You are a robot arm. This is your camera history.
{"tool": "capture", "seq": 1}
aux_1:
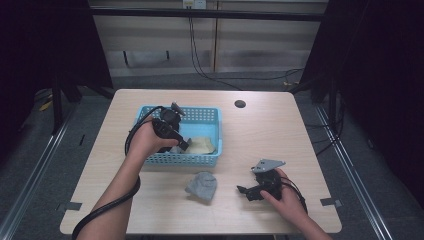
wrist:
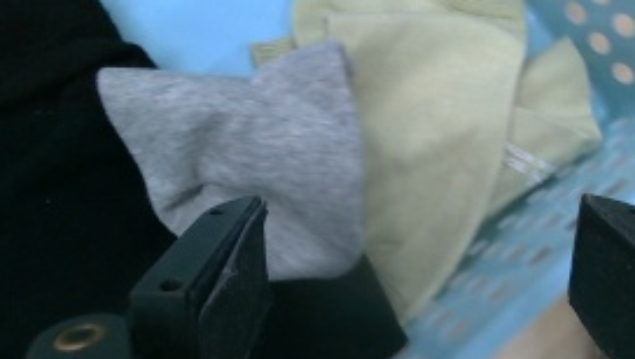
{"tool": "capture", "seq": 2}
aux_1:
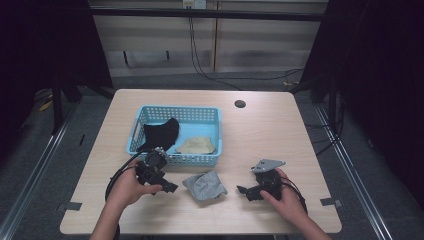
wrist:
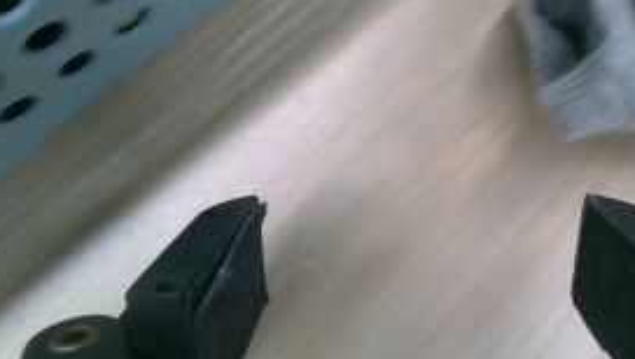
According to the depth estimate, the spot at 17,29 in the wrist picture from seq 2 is 3.6 inches from the camera.
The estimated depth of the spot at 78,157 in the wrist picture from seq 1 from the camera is 7.3 inches.
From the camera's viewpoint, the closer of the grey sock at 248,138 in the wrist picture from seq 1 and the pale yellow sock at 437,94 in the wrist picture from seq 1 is the grey sock.
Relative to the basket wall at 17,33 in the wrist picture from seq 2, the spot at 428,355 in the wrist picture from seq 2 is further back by 1.7 inches.
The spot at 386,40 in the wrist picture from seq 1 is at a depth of 7.5 inches.
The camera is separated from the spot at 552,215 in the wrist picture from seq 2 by 5.7 inches.
